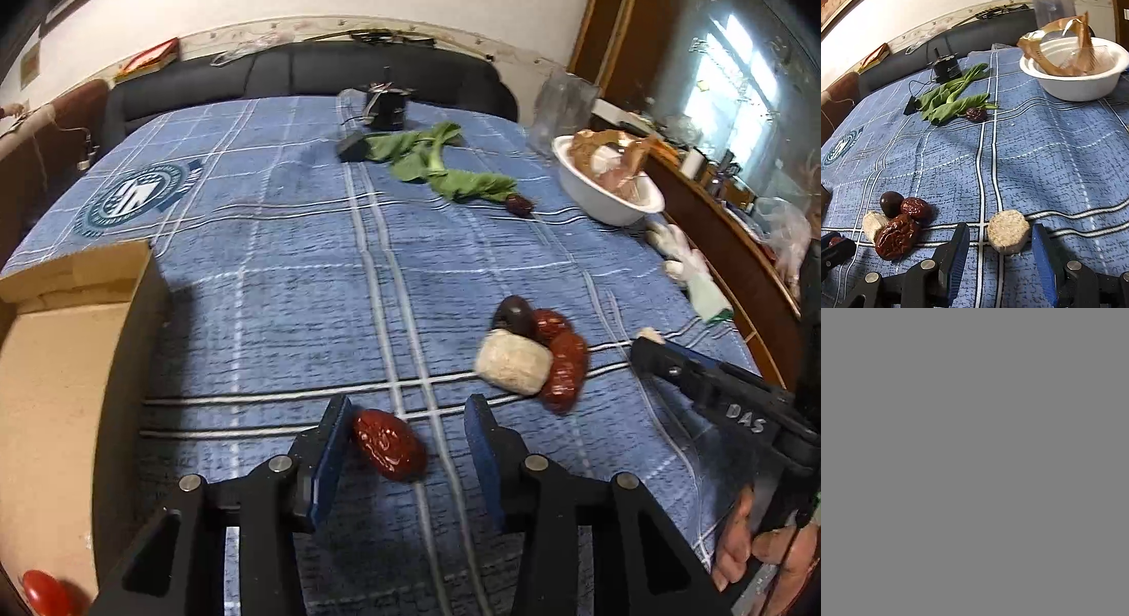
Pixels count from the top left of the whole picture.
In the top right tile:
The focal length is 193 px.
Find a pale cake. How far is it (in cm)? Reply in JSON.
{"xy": [1008, 231], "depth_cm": 11.7}
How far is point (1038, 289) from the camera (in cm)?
10.2
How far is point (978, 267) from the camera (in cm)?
12.0
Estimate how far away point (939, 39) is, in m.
0.987
